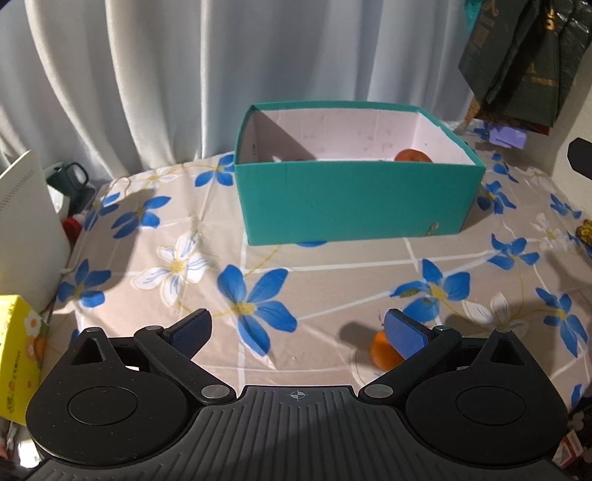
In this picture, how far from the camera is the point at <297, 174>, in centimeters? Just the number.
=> 25.8
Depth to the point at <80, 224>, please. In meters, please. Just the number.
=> 0.364
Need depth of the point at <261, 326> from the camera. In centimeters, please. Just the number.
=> 25.4
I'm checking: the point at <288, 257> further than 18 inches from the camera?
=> no
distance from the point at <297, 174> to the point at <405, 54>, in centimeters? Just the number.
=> 43.3
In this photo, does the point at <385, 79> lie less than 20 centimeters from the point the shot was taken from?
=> no
